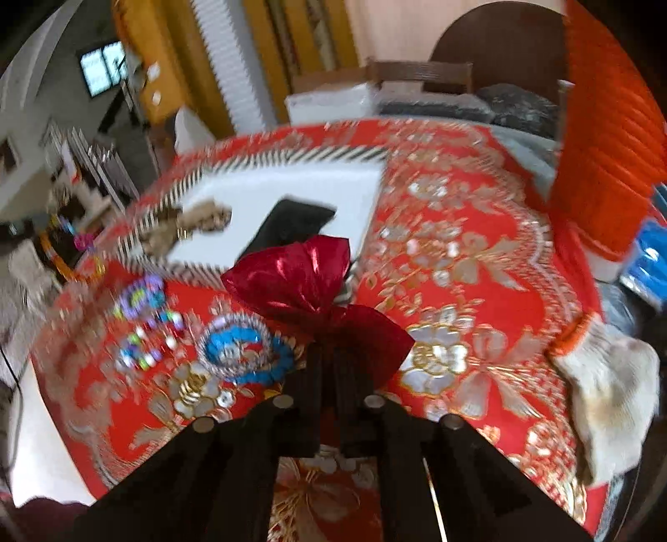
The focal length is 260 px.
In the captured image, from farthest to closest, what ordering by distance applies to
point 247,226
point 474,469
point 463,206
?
point 247,226
point 463,206
point 474,469

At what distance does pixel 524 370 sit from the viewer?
4.85 inches

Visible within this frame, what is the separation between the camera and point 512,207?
223mm

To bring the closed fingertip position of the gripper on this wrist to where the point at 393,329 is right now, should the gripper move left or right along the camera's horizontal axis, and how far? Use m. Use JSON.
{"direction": "right", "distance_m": 0.036}

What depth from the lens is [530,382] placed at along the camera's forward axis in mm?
117

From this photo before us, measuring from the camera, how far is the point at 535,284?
160 millimetres

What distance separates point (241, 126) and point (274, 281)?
134.1 centimetres

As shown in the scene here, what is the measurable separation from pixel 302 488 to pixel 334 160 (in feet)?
1.154

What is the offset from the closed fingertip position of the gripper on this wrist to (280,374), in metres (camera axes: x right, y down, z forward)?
(-0.028, 0.021, 0.027)

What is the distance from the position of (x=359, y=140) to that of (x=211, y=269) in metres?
0.374

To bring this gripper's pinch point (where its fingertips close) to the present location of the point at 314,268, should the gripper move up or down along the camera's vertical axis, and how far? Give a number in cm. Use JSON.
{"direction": "up", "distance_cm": 4.5}

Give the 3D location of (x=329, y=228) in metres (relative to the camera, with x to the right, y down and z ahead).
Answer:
(0.007, -0.056, 0.248)

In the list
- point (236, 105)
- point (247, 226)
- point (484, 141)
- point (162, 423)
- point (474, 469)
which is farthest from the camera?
point (236, 105)

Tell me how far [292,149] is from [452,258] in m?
0.385

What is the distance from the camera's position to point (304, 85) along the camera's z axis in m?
0.835

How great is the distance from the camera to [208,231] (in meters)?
0.297

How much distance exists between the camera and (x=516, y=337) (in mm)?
140

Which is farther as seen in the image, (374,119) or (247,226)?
(374,119)

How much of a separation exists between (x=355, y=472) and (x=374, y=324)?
86 mm

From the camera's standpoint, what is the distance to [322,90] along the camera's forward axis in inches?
28.12

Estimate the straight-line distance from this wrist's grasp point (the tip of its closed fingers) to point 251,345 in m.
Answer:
0.075

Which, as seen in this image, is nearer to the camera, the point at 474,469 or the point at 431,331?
the point at 474,469

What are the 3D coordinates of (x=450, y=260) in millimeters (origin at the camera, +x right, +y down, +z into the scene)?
(108, -21, 196)

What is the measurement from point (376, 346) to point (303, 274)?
0.050 m

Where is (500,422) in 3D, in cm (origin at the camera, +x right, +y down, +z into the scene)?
(10.7, 8.3, 10.9)

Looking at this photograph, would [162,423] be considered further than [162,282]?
No

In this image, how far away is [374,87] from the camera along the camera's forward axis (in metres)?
0.548
